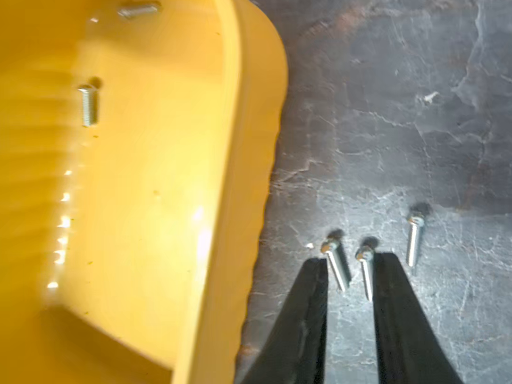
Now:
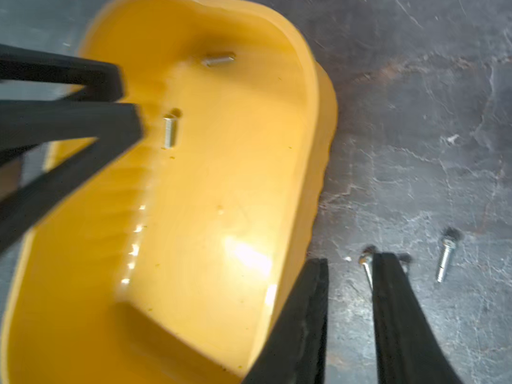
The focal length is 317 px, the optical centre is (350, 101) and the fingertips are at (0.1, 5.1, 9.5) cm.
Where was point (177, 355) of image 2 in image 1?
[121, 361]
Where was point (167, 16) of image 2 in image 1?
out of view
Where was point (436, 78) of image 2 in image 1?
[409, 22]
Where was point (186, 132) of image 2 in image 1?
[110, 105]
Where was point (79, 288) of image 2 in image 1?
out of view
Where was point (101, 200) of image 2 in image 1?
[11, 192]
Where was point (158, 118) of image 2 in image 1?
[72, 89]
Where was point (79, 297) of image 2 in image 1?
out of view
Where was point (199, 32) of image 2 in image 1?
out of view
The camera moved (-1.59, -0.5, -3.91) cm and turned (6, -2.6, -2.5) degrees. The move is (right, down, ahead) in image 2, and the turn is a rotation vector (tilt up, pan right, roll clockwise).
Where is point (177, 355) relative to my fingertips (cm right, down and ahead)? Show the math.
Same point in image 1: (121, 361)
Lens distortion: small
Corrected for the turn = (121, 361) rotated by (-6, 2.6, 2.5) degrees = (109, 400)
Parallax in x = 109 - 177 = -68 px
Pixels from centre = 109 - 350 = -241 px
Depth = (focal length · move right - pixels from centre · move ahead) / parallax = (317 · (-1.59) - (-241) · (-3.91)) / (-68) = (-504.03 - 942.31) / (-68) = -1446.34 / (-68) = 21.3 cm
Right of the camera ≈ -11.6 cm
Down from the camera ≈ 16.0 cm
Offset = (right, down, depth) - fingertips = (-11.6, 16.0, 21.3) - (0.1, 5.1, 9.5) = (-11.7, 10.9, 11.8) cm
Between the fingers? no
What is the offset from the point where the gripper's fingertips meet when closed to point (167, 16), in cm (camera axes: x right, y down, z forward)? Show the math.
Same point in image 1: out of view, so can't triangulate
Depth ≈ 20.6 cm
Right of the camera ≈ -11.9 cm
Down from the camera ≈ -5.1 cm
Offset = (right, down, depth) - fingertips = (-11.9, -5.1, 20.6) - (0.1, 5.1, 9.5) = (-12.0, -10.2, 11.1) cm
Between the fingers? no
